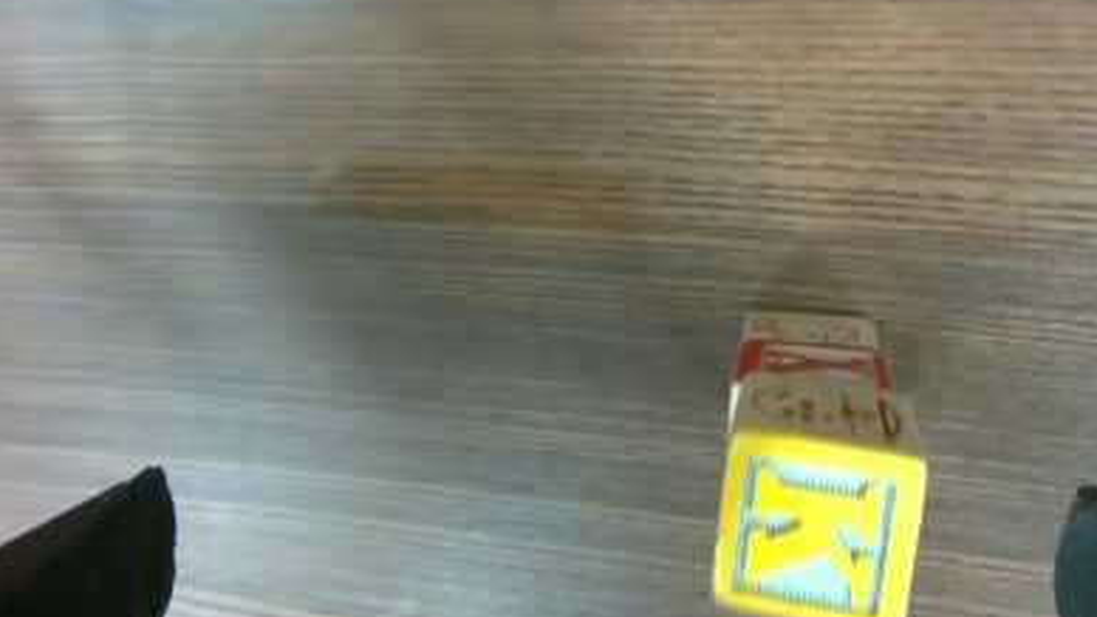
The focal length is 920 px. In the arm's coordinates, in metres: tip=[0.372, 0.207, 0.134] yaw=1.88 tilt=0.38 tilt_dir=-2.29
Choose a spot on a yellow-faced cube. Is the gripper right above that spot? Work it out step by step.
Yellow-faced cube: pixel (824, 502)
Where the gripper would land: (730, 274)
Error right in the image ≈ 0.022 m
Error up in the image ≈ -0.016 m
Image right, in the arm's axes = (cos(yaw), sin(yaw)) = (cos(1.88), sin(1.88)) = (-0.304, 0.953)
Image up, in the arm's axes = (-sin(yaw), cos(yaw)) = (-0.953, -0.304)
Move = error right × image right + error up × image up = 0.022 × (-0.304, 0.953) + (-0.016) × (-0.953, -0.304) = (0.009, 0.026) m
Target = tip + move = (0.372, 0.207) + (0.009, 0.026) = (0.381, 0.233) m
Distance to move = √(0.009² + 0.026²) = 0.028 m
Lined up (within 0.02 m)? 0.028 ≥ 0.02, so no
